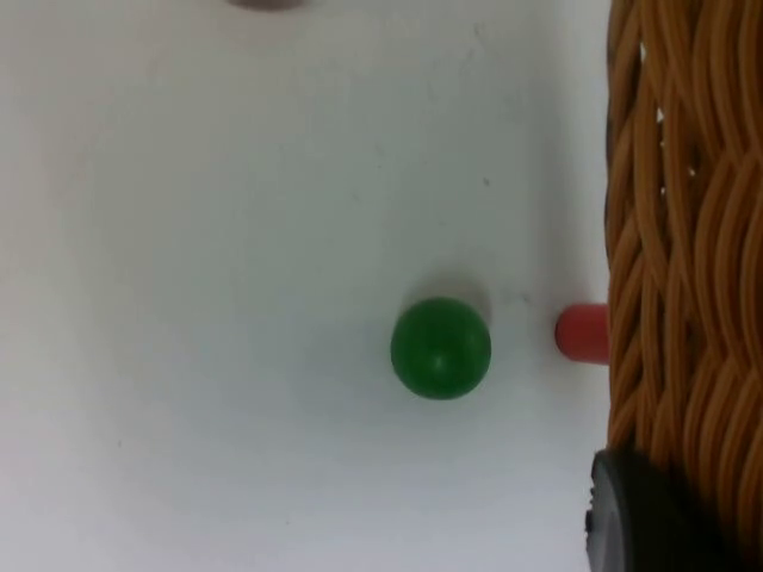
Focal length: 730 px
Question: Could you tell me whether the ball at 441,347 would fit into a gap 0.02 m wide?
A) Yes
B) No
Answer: B

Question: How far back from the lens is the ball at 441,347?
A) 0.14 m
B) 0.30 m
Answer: B

